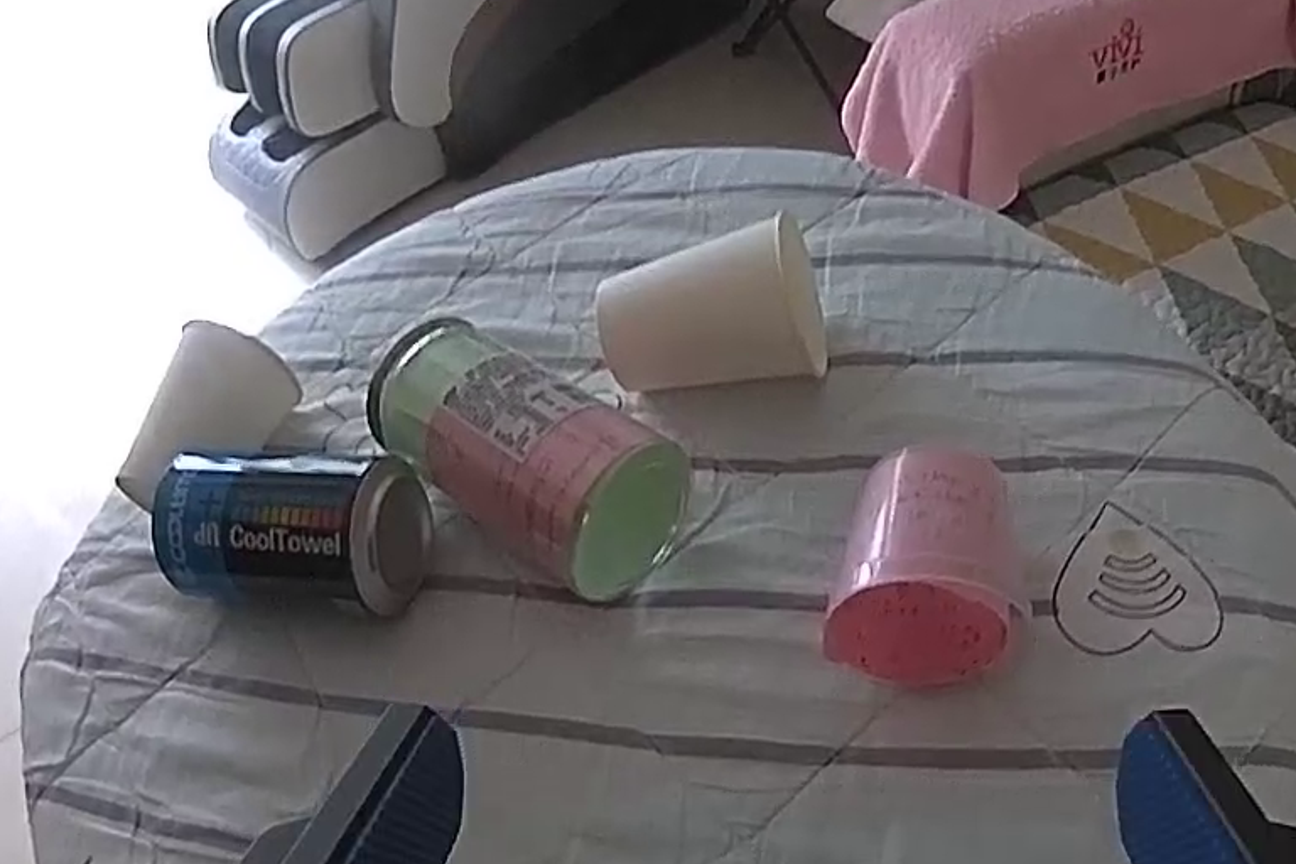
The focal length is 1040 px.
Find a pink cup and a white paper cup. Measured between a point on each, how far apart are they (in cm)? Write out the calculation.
Pink cup: pixel (930, 606), depth ≈ 32.7 cm
White paper cup: pixel (733, 309), depth ≈ 42.5 cm
Gap across the image ≈ 12.7 cm
Depth gap = 42.5 − 32.7 = 9.8 cm
Total distance = √(gap across the image² + depth gap²) = √(12.7² + 9.8²) = 16.0 cm
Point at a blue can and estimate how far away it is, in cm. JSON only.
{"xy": [348, 529], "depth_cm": 36.9}
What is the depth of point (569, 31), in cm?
188.4
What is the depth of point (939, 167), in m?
1.00
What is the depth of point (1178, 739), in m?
0.11
